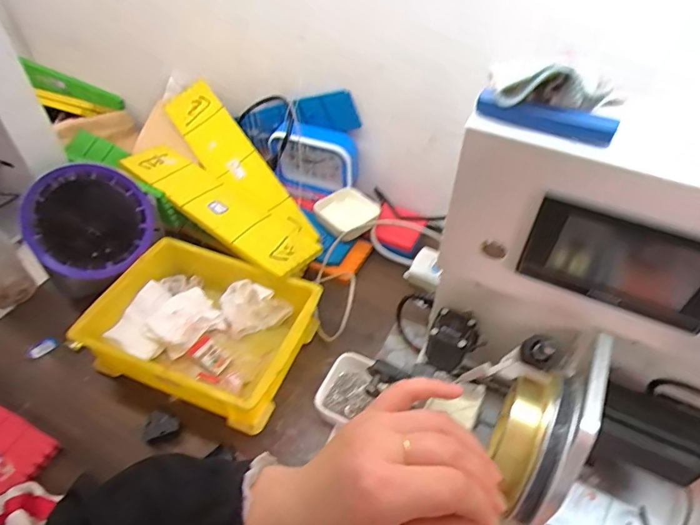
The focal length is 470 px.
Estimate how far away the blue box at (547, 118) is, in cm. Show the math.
Edge pixels: (476, 102), (614, 134)
Real size ≈ 9.7 cm
Apparent size = sqrt((614 - 476)^2 + (134 - 102)^2) = 142 px
Depth = focal length * real size / apparent size = 470 * 9.7 / 142 = 32.1 cm
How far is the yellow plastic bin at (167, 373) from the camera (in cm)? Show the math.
Edge pixels: (74, 322), (274, 407)
Real size ≈ 26.7 cm
Apparent size = sqrt((274 - 74)^2 + (407 - 322)^2) = 217 px
Depth = focal length * real size / apparent size = 470 * 26.7 / 217 = 57.8 cm
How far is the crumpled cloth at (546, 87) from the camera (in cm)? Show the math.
Edge pixels: (486, 90), (622, 97)
Real size ≈ 8.9 cm
Apparent size = sqrt((622 - 486)^2 + (97 - 90)^2) = 136 px
Depth = focal length * real size / apparent size = 470 * 8.9 / 136 = 30.8 cm
